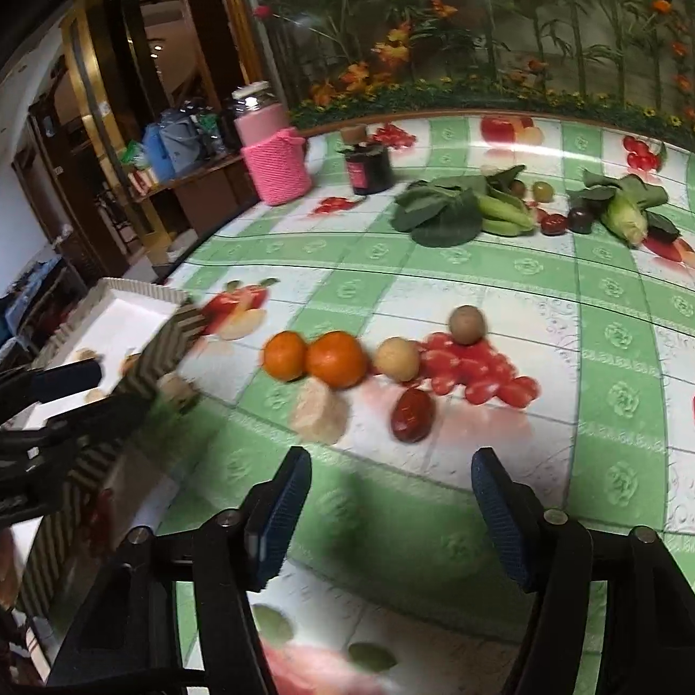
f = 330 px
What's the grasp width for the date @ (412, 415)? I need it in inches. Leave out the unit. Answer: 0.8
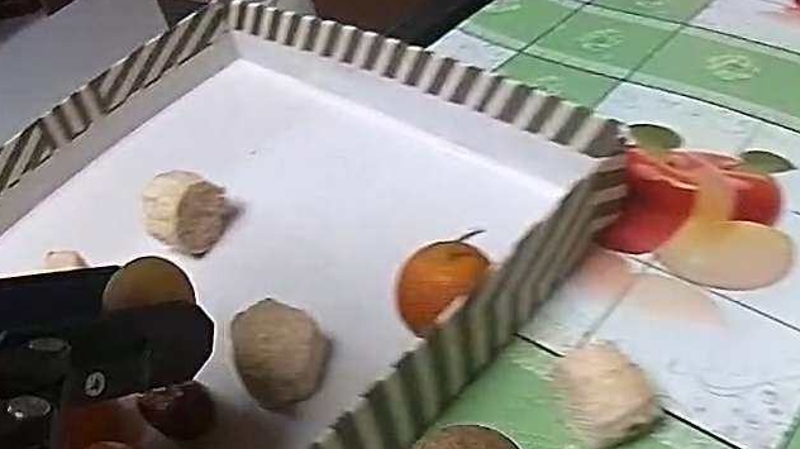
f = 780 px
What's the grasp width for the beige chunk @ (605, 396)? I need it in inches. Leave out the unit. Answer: 0.9
